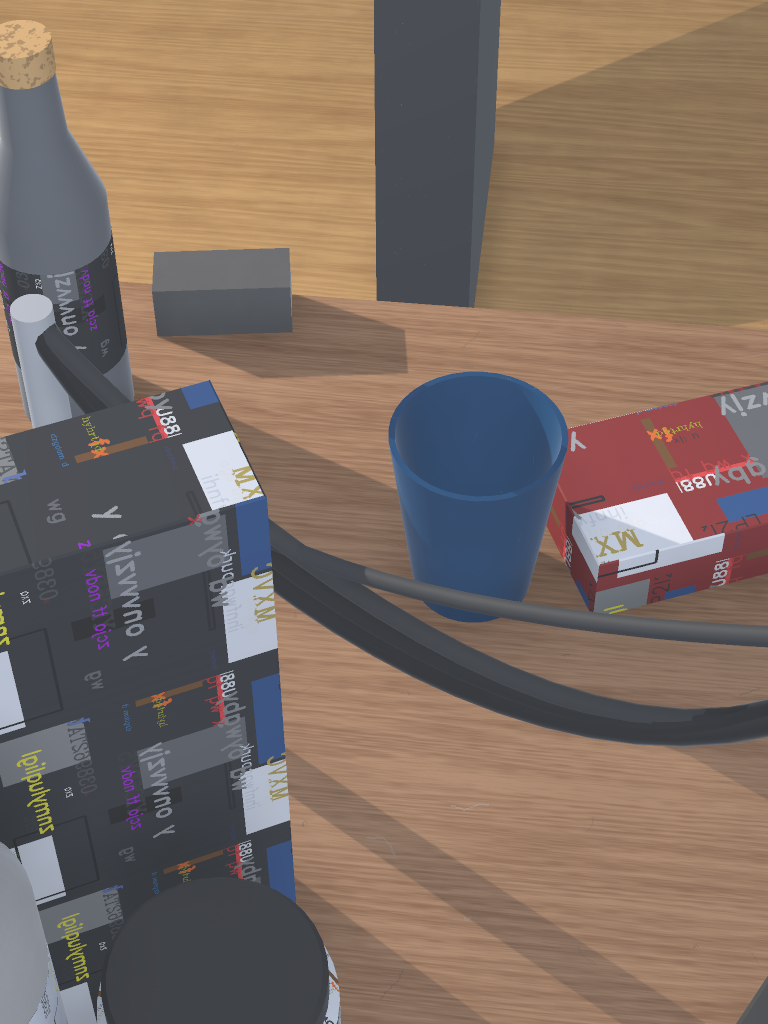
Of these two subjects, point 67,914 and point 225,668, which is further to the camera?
point 67,914

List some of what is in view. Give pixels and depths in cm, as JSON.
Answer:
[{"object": "bottle", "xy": [54, 212], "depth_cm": 93.8}, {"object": "block", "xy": [222, 292], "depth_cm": 107.5}]

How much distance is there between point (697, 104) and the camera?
102.68 inches

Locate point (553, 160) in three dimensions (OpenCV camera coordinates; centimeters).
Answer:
(21.9, -45.4, 253.0)

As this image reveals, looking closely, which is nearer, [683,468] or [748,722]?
[748,722]

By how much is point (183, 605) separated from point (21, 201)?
35.7cm

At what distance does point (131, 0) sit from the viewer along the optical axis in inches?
109.21

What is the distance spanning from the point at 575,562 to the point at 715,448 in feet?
0.30

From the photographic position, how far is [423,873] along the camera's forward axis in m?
0.87

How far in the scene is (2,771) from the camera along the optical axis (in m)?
0.67

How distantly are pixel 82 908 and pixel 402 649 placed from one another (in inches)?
6.24

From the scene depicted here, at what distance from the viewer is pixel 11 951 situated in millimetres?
629

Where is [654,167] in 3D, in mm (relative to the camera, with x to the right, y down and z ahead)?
(348, -443, 2520)

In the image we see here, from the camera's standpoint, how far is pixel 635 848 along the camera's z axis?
87.5 centimetres

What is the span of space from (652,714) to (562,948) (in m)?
0.18

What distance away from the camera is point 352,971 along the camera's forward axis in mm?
835

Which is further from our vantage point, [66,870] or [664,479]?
[664,479]

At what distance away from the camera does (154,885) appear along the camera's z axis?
0.76 meters
